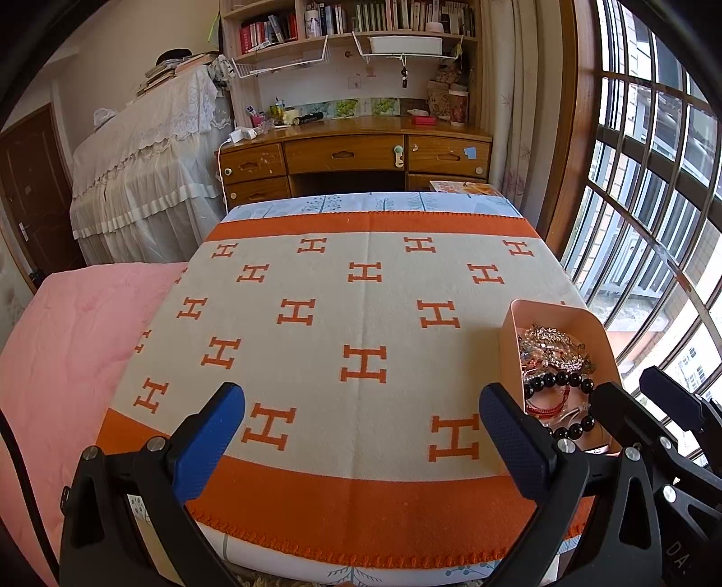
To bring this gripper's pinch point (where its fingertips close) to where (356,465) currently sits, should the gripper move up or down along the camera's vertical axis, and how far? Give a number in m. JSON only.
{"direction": "down", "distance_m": 0.100}

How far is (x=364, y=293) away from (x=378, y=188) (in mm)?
876

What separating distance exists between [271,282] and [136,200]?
1.371 metres

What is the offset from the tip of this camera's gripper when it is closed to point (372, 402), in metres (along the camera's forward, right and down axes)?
(0.120, 0.012, 0.055)

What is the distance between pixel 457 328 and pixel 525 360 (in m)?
0.088

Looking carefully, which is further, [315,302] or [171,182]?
[171,182]

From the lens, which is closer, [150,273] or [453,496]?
[453,496]

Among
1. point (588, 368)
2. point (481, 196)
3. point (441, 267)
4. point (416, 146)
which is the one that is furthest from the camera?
point (416, 146)

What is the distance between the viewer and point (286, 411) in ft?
0.815

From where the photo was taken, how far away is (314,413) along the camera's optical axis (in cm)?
24.6

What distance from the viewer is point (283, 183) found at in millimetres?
1091

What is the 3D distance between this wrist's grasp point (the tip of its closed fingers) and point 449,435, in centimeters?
14.4

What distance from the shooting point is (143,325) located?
522mm

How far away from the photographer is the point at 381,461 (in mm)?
209

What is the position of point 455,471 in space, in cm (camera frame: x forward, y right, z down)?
(19.4, 8.1, 13.9)

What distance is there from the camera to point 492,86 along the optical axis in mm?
702

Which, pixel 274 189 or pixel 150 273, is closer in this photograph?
pixel 150 273

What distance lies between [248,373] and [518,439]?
273 mm

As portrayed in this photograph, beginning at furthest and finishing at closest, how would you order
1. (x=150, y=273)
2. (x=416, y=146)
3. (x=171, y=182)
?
(x=171, y=182), (x=416, y=146), (x=150, y=273)

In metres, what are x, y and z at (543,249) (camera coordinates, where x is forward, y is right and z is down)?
(0.403, 0.325, -0.101)

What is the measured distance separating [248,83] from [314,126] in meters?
0.530

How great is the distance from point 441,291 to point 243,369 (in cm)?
25.9

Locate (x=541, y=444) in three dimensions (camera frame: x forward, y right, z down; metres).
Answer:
(0.063, 0.055, 0.042)

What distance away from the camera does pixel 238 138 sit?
101.7 centimetres

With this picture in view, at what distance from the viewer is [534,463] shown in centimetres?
6.0

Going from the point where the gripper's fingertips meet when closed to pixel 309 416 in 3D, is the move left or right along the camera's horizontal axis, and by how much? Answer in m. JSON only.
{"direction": "left", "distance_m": 0.046}

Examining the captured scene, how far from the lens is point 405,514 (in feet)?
0.569
